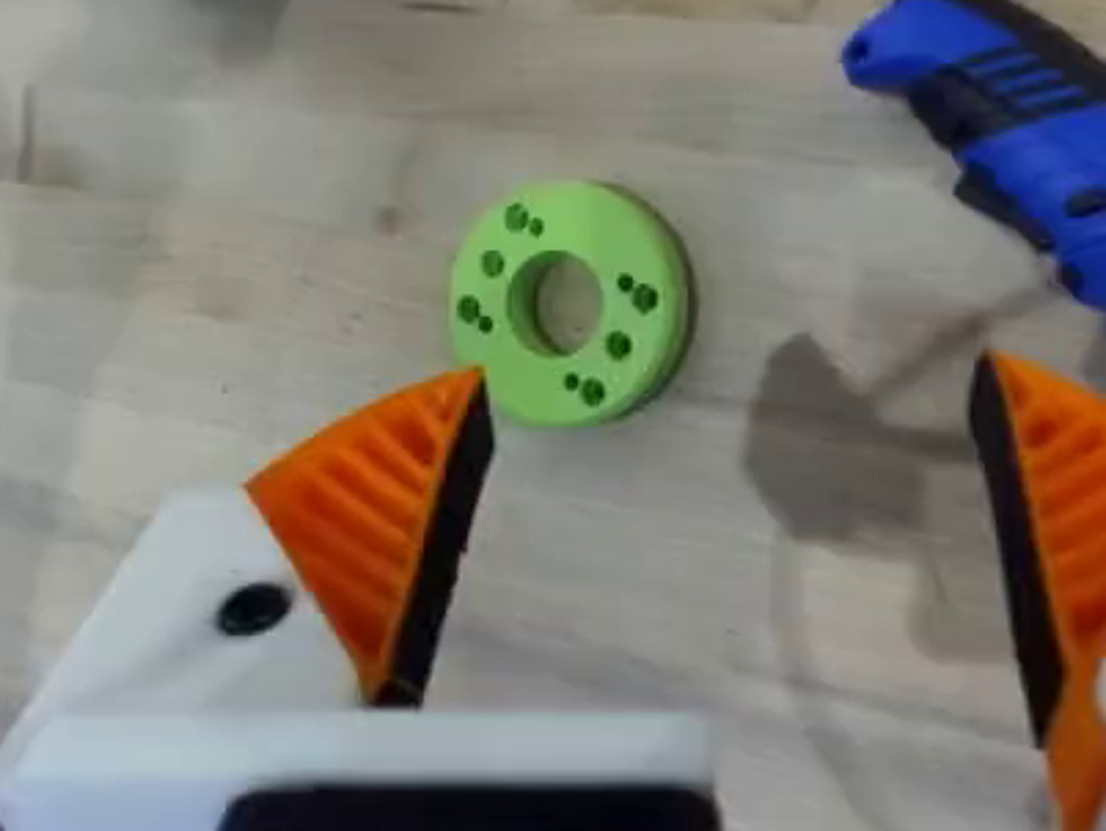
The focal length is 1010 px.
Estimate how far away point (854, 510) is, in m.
0.340
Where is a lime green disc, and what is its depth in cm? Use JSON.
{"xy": [562, 221], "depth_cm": 35.4}
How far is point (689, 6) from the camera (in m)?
0.359
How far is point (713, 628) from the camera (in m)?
0.357
